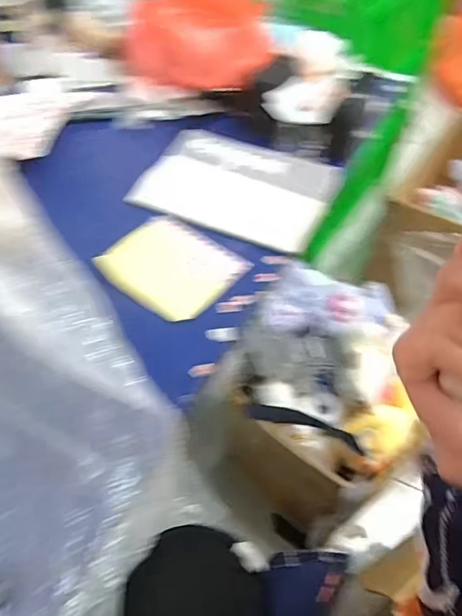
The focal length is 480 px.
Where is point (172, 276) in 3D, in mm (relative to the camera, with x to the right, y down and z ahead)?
(-58, -31, 477)

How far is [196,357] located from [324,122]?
1.189ft

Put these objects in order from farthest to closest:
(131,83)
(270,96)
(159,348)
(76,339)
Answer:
(131,83) > (270,96) > (159,348) > (76,339)

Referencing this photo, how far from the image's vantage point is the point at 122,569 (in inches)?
12.60

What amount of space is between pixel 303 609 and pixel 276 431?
1.012 feet

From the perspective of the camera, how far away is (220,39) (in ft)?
2.072

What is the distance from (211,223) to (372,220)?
0.752 m

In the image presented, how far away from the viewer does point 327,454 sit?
0.693m

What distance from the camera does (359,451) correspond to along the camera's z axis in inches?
26.61

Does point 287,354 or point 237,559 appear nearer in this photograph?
point 237,559

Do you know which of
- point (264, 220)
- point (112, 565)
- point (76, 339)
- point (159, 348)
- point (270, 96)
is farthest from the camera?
point (270, 96)

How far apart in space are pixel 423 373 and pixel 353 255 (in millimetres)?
989

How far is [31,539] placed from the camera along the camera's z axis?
1.057 feet

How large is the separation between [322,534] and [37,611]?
1.861 feet

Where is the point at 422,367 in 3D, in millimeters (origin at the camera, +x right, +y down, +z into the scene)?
(96, 30, 239)

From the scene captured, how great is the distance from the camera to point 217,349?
432mm

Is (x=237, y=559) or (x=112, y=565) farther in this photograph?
(x=237, y=559)

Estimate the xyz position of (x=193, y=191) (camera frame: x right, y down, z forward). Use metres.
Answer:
(-0.044, -0.134, 0.549)

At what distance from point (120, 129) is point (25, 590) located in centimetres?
54.2

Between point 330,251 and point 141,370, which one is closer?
point 141,370

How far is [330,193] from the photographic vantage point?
1.825ft

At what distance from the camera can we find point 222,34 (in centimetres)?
62.9

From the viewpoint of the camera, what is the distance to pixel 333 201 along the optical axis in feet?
1.837
